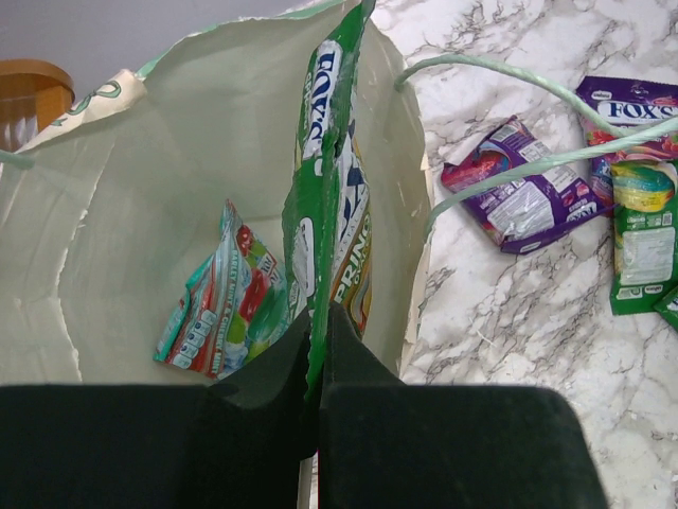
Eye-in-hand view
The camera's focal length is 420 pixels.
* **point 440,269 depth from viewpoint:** 0.44 m.
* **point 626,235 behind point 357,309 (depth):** 0.27 m.
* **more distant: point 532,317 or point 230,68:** Point 532,317.
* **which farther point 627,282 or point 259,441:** Point 627,282.
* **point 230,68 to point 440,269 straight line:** 0.29 m.
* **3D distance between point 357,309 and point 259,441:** 0.11 m.
